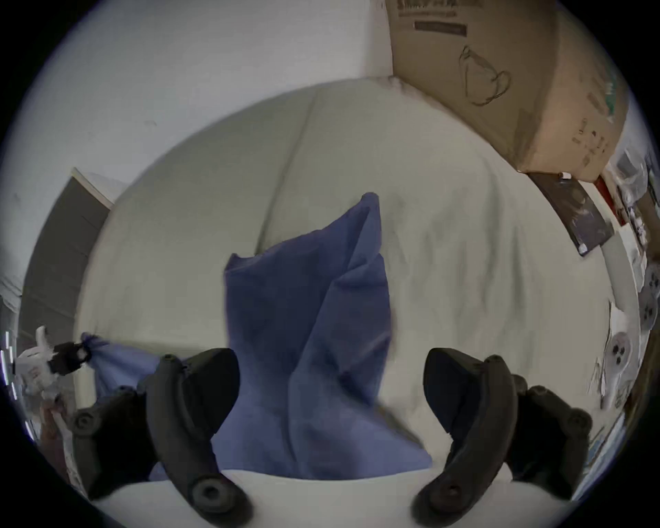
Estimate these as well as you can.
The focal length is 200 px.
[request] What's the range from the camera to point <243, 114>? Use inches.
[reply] 17.0 inches
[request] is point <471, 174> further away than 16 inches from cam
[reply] No
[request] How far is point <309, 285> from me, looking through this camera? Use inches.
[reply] 7.6 inches
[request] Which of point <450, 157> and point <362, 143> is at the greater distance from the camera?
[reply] Point <362, 143>
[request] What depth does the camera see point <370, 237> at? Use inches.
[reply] 6.9 inches
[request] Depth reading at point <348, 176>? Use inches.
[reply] 8.5 inches
